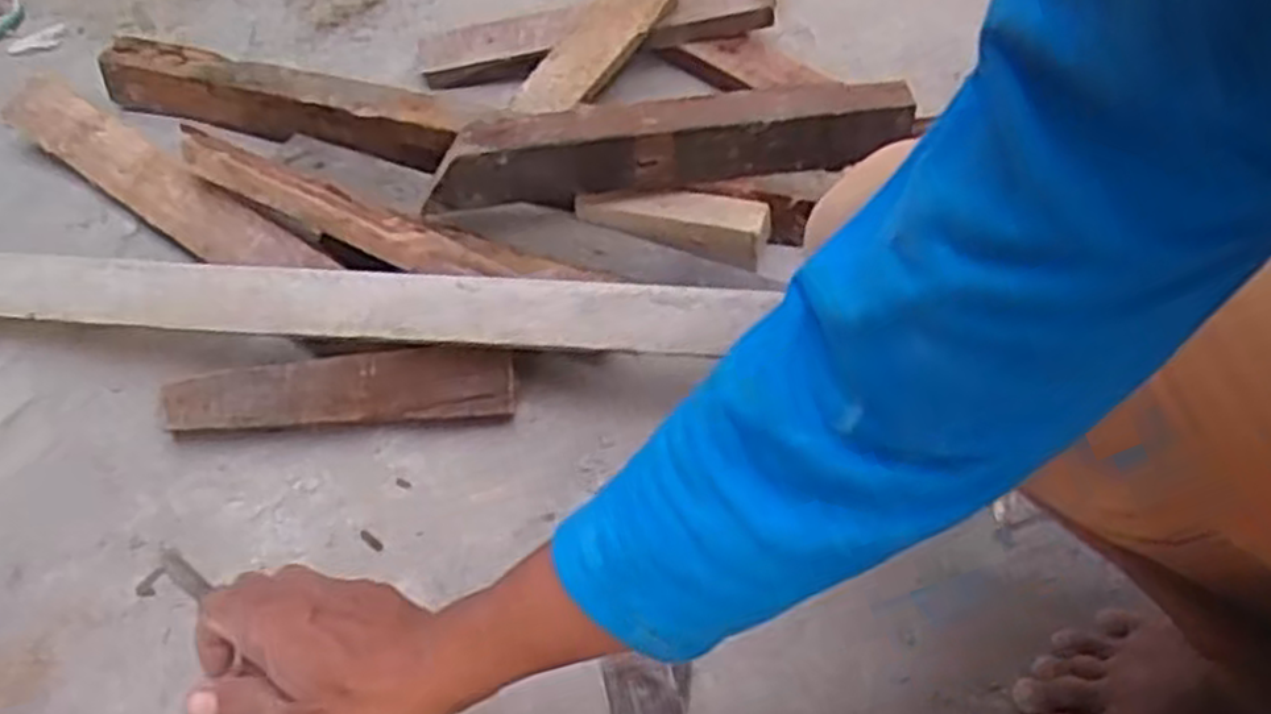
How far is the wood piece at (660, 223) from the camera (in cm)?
85.4
